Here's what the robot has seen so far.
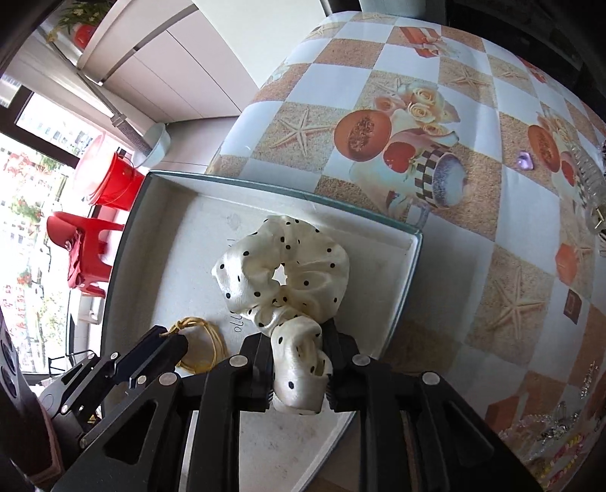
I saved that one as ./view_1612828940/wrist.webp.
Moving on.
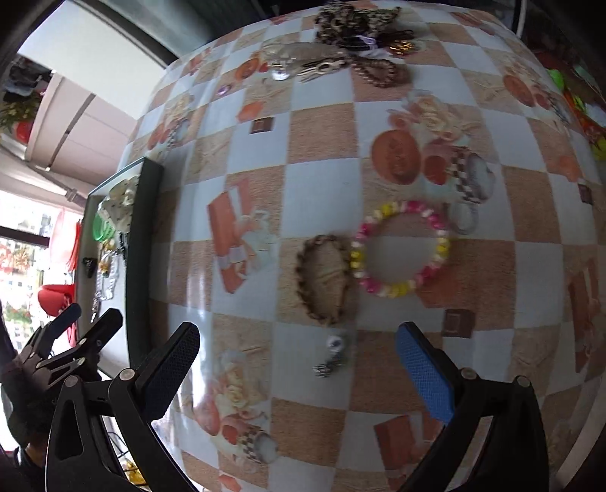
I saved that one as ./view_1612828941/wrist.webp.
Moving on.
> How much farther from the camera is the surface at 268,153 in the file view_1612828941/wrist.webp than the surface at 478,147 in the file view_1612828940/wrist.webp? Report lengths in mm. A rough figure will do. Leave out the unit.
83
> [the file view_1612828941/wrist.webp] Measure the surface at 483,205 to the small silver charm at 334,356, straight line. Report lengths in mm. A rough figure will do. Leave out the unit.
160
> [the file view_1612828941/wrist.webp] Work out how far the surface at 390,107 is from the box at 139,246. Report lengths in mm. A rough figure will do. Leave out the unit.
300
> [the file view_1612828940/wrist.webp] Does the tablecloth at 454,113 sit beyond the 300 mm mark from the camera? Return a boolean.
False
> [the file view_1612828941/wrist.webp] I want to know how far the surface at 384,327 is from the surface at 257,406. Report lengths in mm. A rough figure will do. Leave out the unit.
127
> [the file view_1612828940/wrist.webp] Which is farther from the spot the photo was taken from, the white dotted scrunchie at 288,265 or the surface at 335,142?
surface at 335,142
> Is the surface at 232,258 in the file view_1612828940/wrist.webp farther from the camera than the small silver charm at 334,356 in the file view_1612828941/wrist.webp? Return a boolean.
False
